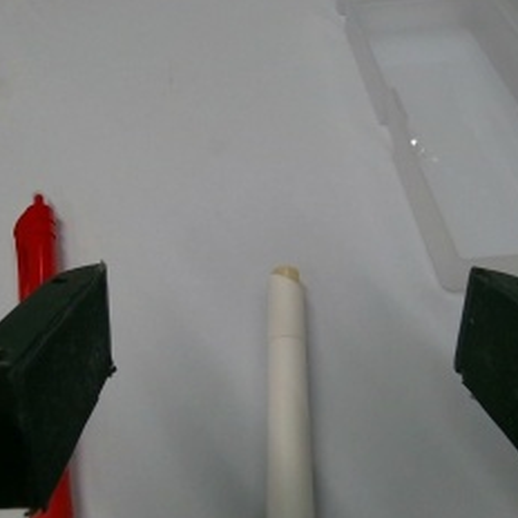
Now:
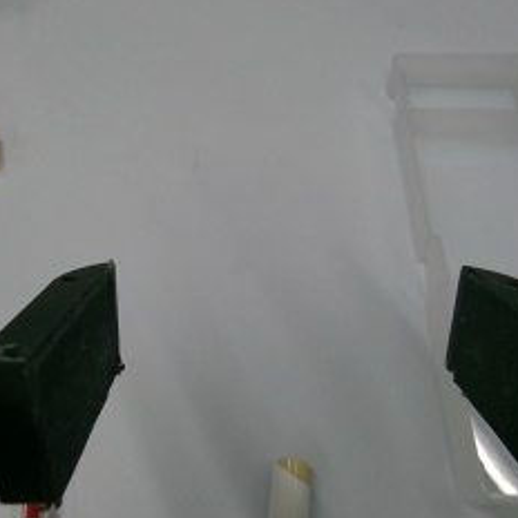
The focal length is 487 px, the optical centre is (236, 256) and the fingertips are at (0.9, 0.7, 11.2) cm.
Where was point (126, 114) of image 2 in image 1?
[101, 50]
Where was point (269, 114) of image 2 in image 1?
[232, 37]
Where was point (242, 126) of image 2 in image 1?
[209, 47]
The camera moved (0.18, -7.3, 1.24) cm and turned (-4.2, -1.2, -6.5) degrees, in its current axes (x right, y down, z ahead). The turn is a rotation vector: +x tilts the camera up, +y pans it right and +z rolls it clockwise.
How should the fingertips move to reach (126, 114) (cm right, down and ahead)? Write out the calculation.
Same point in image 1: (101, 50)
Lens distortion: small
Without the rotation = (101, 50) rotated by (4.2, 1.2, 6.5) degrees = (134, -6)
Shift in y = -6 - 114 = -120 px
Pixels from centre = -6 - 256 = -262 px
Depth = (focal length × move down - pixels from centre × move ahead) / shift = (487 × (-7.3) - (-262) × 1.24) / (-120) = (-3555.1 - (-324.88)) / (-120) = -3230.22 / (-120) = 26.9 cm
Right of the camera = (x - centre x) × depth / focal length = (126 - 236) × 26.9 / 487 = -6.1 cm
Down from the camera = (y - centre y) × depth / focal length = (114 - 256) × 26.9 / 487 = -7.8 cm
Offset = (right, down, depth) - fingertips = (-6.1, -7.8, 26.9) - (0.9, 0.7, 11.2) = (-7.0, -8.5, 15.7) cm
If I closed now, would that point be between the fingertips? no
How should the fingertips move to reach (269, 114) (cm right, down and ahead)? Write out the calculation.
Same point in image 1: (232, 37)
Lens distortion: small
Without the rotation = (232, 37) rotated by (4.2, 1.2, 6.5) degrees = (270, -6)
Shift in y = -6 - 114 = -120 px
Pixels from centre = -6 - 256 = -262 px
Depth = (focal length × move down - pixels from centre × move ahead) / shift = (487 × (-7.3) - (-262) × 1.24) / (-120) = (-3555.1 - (-324.88)) / (-120) = -3230.22 / (-120) = 26.9 cm
Right of the camera = (x - centre x) × depth / focal length = (269 - 236) × 26.9 / 487 = 1.8 cm
Down from the camera = (y - centre y) × depth / focal length = (114 - 256) × 26.9 / 487 = -7.8 cm
Offset = (right, down, depth) - fingertips = (1.8, -7.8, 26.9) - (0.9, 0.7, 11.2) = (0.9, -8.5, 15.7) cm
If I closed now, would that point be between the fingertips? no
